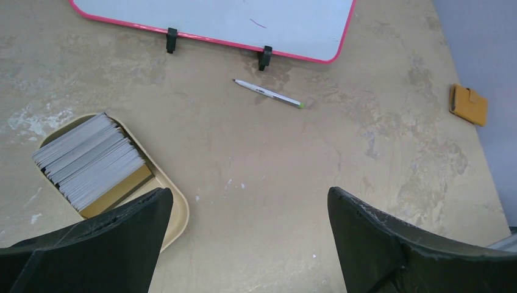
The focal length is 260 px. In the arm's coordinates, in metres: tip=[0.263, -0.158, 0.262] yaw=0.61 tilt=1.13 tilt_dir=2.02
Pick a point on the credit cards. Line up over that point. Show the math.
Credit cards: at (91, 160)
Going straight down, the gripper lands at: (197, 210)
Error right in the picture ≈ -0.128 m
Error up in the picture ≈ 0.051 m
Picture right, in the arm's axes = (cos(yaw), sin(yaw)) = (cos(0.61), sin(0.61)) = (0.820, 0.573)
Picture up, in the arm's axes = (-sin(yaw), cos(yaw)) = (-0.573, 0.820)
Move = error right × picture right + error up × picture up = -0.128 × (0.820, 0.573) + 0.051 × (-0.573, 0.820) = (-0.134, -0.032) m
New position = tip + move = (0.263, -0.158) + (-0.134, -0.032) = (0.129, -0.190) m
Length of the move = √((-0.134)² + (-0.032)²) = 0.138 m
Already lined up (within 0.02 m)? 0.138 ≥ 0.02, so no
